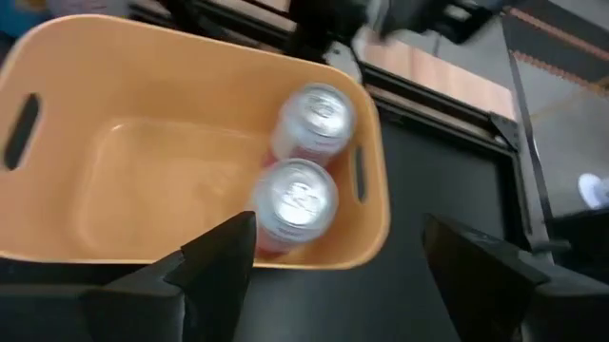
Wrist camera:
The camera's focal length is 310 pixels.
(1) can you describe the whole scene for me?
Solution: a light orange tray with handle slots sits on a dark surface, with two cans grouped near one end of it. black gripper fingers show along the bottom edge, and there's some blurry dark equipment and framing in the background.
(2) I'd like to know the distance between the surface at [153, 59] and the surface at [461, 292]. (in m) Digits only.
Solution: 0.298
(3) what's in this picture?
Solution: a robot gripper's view of an orange tray with two silver-topped cans in it, sitting on a dark surface.
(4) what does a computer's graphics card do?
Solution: it processes and produces the images that get shown on the screen.
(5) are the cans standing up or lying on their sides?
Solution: standing upright
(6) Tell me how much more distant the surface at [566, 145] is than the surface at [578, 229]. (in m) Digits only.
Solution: 0.731
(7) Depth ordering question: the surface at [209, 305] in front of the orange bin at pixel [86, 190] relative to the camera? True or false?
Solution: true
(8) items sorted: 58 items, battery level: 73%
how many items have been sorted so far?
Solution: 58 items have been sorted so far.
